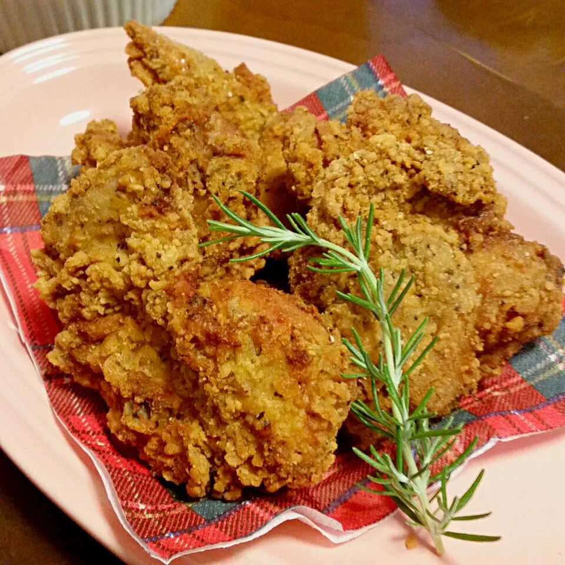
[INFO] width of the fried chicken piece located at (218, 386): 6.2 centimeters
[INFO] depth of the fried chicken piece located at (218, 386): 23.0 centimeters
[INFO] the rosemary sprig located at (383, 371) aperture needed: 3.0 centimeters
